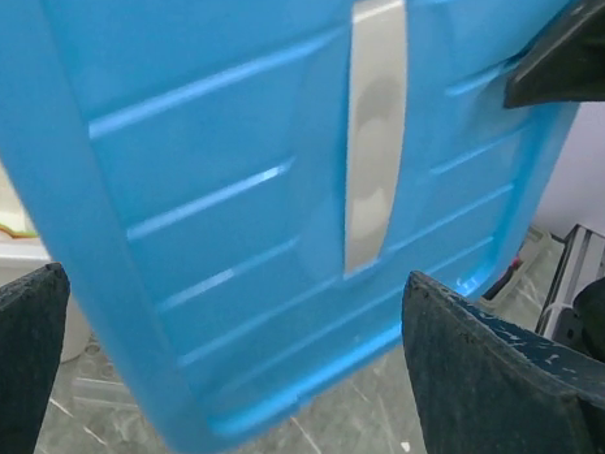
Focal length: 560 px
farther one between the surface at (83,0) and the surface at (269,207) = The surface at (269,207).
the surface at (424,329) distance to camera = 13 cm.
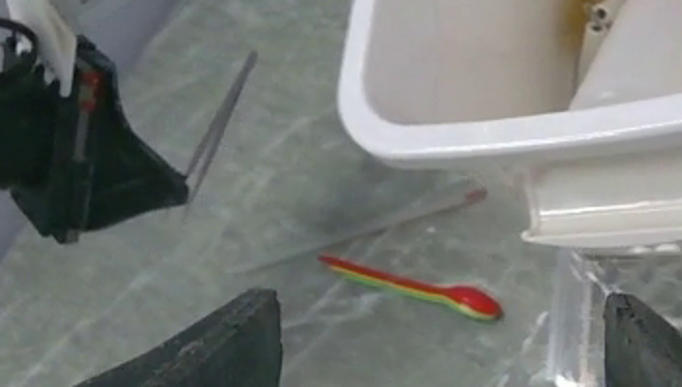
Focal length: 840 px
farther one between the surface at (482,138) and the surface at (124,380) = The surface at (482,138).
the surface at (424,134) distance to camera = 31 cm.
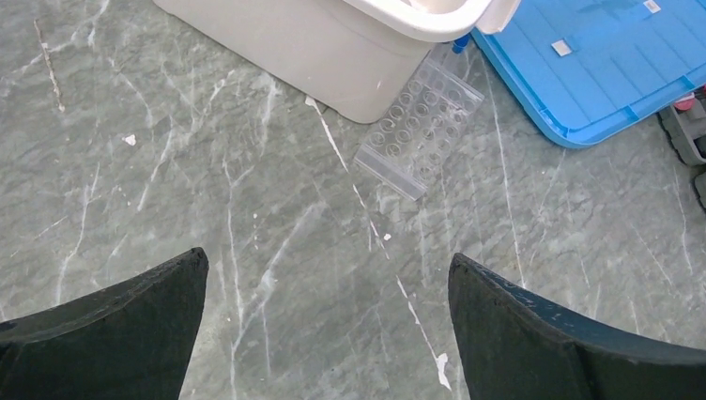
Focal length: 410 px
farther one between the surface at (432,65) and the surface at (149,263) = The surface at (432,65).
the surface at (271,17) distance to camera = 33 cm.
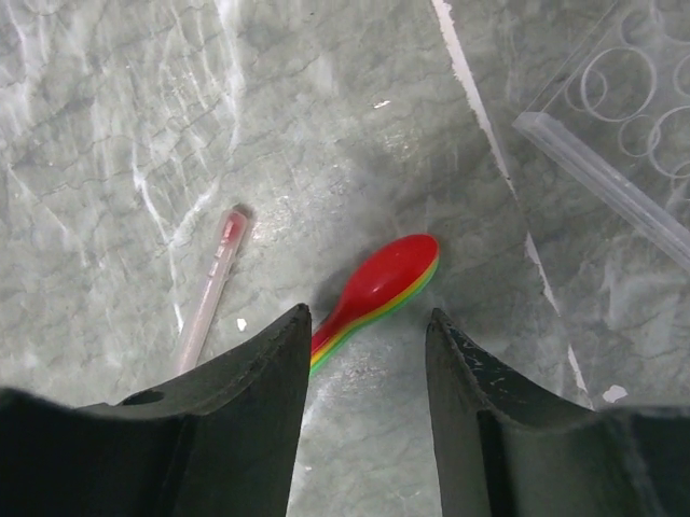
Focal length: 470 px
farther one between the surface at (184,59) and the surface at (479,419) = The surface at (184,59).
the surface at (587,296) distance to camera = 14 cm.
